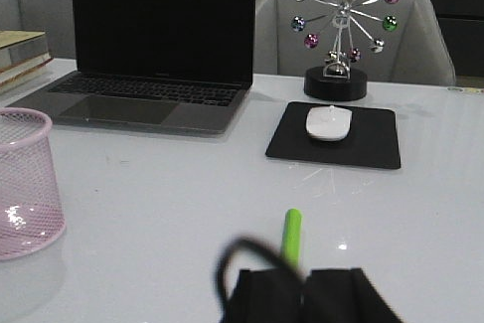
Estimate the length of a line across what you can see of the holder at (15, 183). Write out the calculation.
True size ≈ 12.7 cm
Edge pixels: (21, 108), (21, 256)
Size in pixels = 256 − 108 = 148 px
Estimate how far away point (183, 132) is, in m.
0.642
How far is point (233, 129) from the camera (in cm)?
66.2
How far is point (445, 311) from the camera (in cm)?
37.0
